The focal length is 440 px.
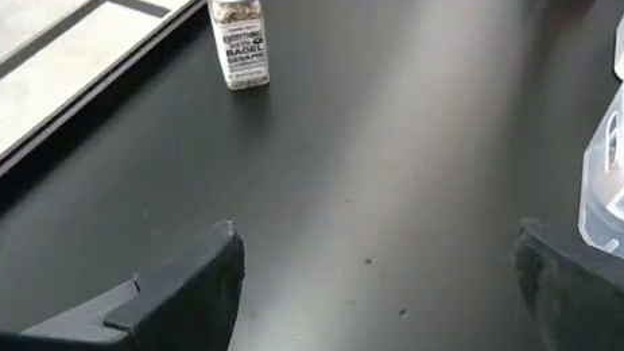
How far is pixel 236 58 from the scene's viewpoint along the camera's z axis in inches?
15.93

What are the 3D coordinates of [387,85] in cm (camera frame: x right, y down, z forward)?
(7.8, -9.2, 44.2)

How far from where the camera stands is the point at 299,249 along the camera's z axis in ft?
1.092

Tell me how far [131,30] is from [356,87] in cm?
183.0

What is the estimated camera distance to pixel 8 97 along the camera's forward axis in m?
1.705

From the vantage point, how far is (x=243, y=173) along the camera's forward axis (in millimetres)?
376

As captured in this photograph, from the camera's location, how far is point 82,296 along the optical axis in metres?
0.313

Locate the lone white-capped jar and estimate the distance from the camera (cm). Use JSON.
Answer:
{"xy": [237, 31], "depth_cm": 38.2}

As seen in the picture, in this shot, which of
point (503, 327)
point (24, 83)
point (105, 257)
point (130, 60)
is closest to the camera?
point (503, 327)

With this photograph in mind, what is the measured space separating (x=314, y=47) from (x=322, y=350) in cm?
31.8

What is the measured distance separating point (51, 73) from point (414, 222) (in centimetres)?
187.6

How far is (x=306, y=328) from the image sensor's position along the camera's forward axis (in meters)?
0.297

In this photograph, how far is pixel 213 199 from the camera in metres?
0.361

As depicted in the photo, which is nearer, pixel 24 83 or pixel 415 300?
pixel 415 300

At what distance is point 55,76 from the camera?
178.1 cm

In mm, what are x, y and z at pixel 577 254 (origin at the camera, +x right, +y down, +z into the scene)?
(52, 15, 81)

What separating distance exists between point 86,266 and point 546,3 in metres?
0.583

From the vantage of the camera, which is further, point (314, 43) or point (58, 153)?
point (314, 43)
